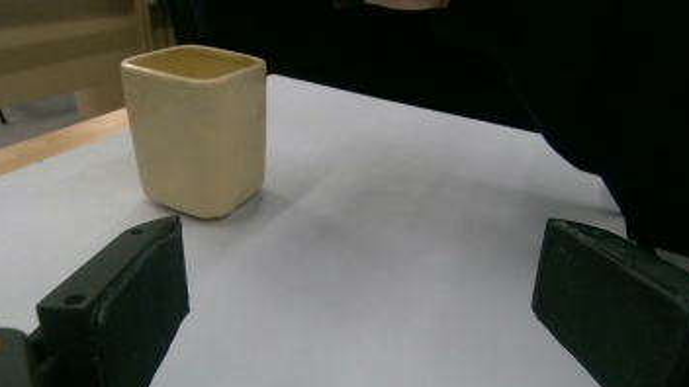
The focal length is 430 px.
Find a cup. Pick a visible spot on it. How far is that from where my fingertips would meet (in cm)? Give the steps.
Where the fingertips would meet: at (353, 262), depth: about 11.4 cm
Cup: at (194, 85), depth: about 26.9 cm
Forward = object depth - fingertip depth = 26.9 - 11.4 = 15.5 cm
Right of the fingertips: about -8.7 cm
Down from the fingertips: about -10.2 cm
Total distance = sqrt(forward^2 + right^2 + down^2) = sqrt(15.5^2 + (-8.7)^2 + (-10.2)^2) = 20.5 cm
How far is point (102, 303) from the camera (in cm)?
6.7
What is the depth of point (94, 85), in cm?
191.6
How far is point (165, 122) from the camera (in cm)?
29.2
